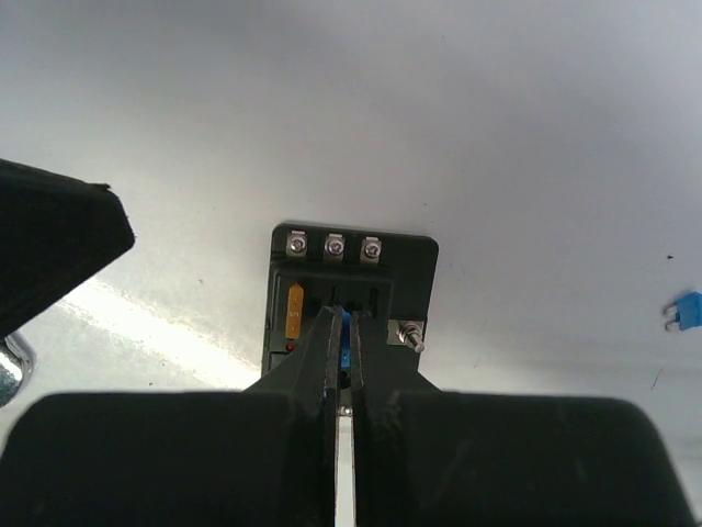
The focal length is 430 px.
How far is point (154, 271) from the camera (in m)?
0.170
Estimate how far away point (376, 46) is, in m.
0.163
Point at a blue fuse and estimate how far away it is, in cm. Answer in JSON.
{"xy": [683, 313], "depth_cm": 22.0}
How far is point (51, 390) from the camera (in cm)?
17.5
